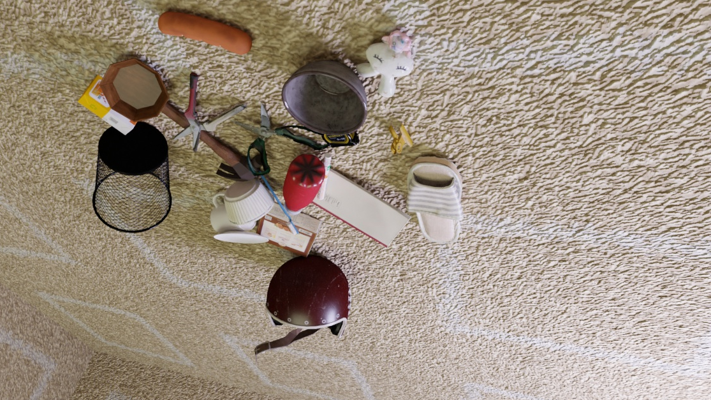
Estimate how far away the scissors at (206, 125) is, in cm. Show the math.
Opposite edges: (173, 139), (245, 105)
Real span across the view: about 15.7 cm
Span in the image = sqrt((245 - 173)^2 + (139 - 105)^2) = 80 px
Focal length: about 590 px
Depth = focal length * real span / span in the image = 590 * 15.7 / 80 = 115.8 cm
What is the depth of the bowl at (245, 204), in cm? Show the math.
Opposite edges: (225, 207), (270, 195)
Real span across the view: about 10.7 cm
Span in the image = sqrt((270 - 225)^2 + (207 - 195)^2) = 47 px
Depth = focal length * real span / span in the image = 590 * 10.7 / 47 = 134.3 cm
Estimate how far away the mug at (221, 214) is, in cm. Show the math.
Opposite edges: (210, 222), (256, 222)
Real span across the view: about 11.1 cm
Span in the image = 256 - 210 = 46 px
Depth = focal length * real span / span in the image = 590 * 11.1 / 46 = 142.4 cm
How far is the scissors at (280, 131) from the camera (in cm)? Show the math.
Opposite edges: (255, 175), (327, 143)
Real span across the view: about 15.6 cm
Span in the image = sqrt((327 - 255)^2 + (175 - 143)^2) = 79 px
Depth = focal length * real span / span in the image = 590 * 15.6 / 79 = 116.5 cm
